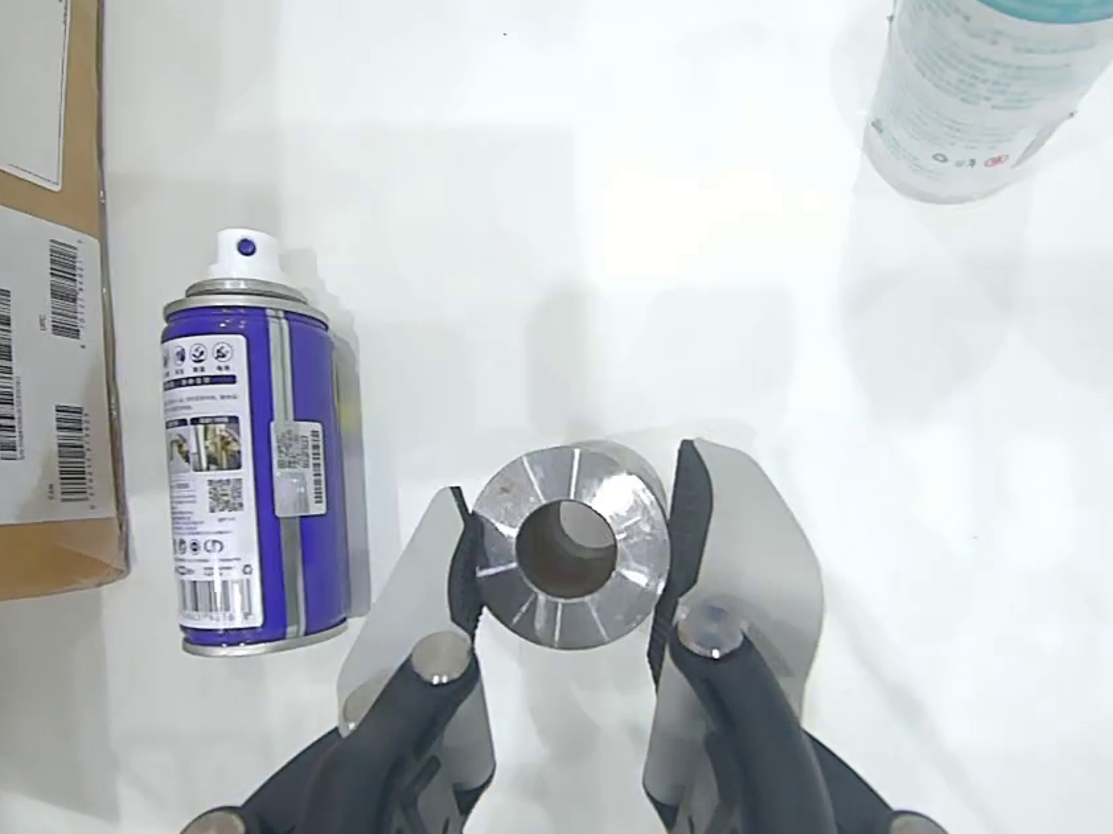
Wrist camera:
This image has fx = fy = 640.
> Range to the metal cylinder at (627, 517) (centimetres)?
around 11 centimetres
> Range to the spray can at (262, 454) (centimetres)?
around 17 centimetres
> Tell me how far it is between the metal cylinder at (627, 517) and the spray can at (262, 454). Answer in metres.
around 0.11 metres
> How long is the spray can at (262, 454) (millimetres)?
around 117 millimetres
